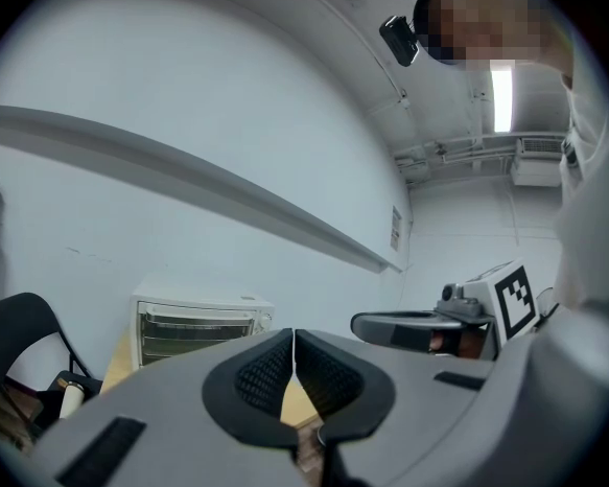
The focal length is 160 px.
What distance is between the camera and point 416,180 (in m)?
2.744

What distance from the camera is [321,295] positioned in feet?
4.230

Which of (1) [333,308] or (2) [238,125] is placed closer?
(2) [238,125]

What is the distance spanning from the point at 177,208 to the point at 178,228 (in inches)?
3.74

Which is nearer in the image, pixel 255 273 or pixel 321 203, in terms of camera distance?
pixel 255 273

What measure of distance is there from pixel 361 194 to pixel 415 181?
2.294m

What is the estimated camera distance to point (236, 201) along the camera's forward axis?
0.809m

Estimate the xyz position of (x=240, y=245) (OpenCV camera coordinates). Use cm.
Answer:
(-35.0, 0.7, 82.5)

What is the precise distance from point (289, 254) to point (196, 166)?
0.745 meters

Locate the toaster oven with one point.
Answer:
(198,324)

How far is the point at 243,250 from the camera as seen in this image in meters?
0.837

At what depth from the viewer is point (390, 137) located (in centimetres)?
206.4

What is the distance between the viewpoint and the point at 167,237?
1.883 feet

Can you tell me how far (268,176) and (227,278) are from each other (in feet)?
1.907

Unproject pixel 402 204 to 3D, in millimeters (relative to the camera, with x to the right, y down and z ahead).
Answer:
(1704, -690, 2501)

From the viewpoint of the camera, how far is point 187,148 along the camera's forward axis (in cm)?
49.3

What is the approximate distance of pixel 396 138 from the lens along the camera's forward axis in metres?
2.044

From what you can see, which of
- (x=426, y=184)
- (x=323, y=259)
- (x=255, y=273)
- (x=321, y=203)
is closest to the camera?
(x=255, y=273)
